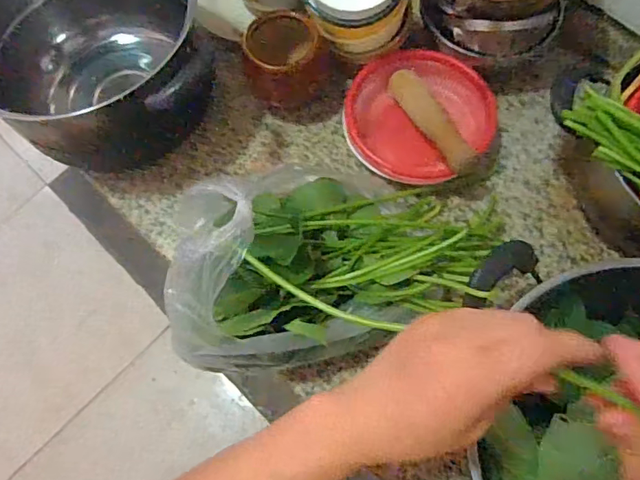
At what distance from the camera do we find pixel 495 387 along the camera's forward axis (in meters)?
0.246

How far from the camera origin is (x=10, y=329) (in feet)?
5.001

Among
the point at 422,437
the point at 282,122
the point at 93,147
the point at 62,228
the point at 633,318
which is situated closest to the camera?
the point at 422,437

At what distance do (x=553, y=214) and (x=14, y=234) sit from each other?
154.7cm

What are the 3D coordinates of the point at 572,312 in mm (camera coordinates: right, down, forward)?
(275, 79, 547)

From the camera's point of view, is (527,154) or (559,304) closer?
(559,304)

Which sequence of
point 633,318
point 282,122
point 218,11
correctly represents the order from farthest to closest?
1. point 218,11
2. point 282,122
3. point 633,318

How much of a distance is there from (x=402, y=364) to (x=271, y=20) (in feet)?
1.590

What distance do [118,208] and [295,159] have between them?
230 mm

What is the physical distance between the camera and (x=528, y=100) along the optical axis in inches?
26.54

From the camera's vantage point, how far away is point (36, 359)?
152.4 centimetres

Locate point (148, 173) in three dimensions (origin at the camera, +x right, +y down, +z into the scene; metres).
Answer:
(-0.216, -0.084, 0.632)

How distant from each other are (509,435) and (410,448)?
21.2cm

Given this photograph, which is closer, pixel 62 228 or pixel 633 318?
pixel 633 318

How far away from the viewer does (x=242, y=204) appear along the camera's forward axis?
14.36 inches

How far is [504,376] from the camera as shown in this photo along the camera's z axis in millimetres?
246

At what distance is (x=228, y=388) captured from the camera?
126.4 centimetres

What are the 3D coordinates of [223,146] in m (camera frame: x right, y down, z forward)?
(-0.125, -0.122, 0.654)

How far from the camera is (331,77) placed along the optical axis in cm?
64.9

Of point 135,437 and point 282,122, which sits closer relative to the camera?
point 282,122

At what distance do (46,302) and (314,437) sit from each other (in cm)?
152.8

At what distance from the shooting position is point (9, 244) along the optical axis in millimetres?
1549

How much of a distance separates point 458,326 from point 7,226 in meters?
1.651
